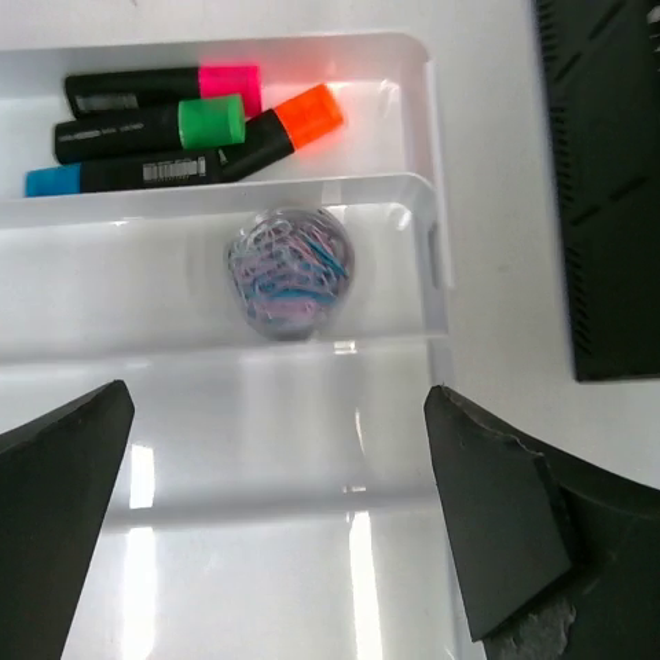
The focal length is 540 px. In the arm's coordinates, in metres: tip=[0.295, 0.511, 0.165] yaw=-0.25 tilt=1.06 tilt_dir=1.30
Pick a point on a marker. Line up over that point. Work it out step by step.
Marker: pixel (127, 90)
Where the gripper would land: (278, 414)
Offset right in the picture ≈ -0.082 m
Offset up in the picture ≈ 0.169 m
Picture right, in the arm's axes = (cos(yaw), sin(yaw)) = (cos(-0.25), sin(-0.25)) = (0.969, -0.247)
Picture up, in the arm's axes = (-sin(yaw), cos(yaw)) = (0.247, 0.969)
Move = offset right * picture right + offset up * picture up = -0.082 * (0.969, -0.247) + 0.169 * (0.247, 0.969) = (-0.038, 0.184) m
Goal = tip + move = (0.295, 0.511) + (-0.038, 0.184) = (0.257, 0.695) m
Distance to move = sqrt((-0.038)^2 + 0.184^2) = 0.188 m
Already lined up (within 0.02 m)? 0.188 >= 0.02, so no
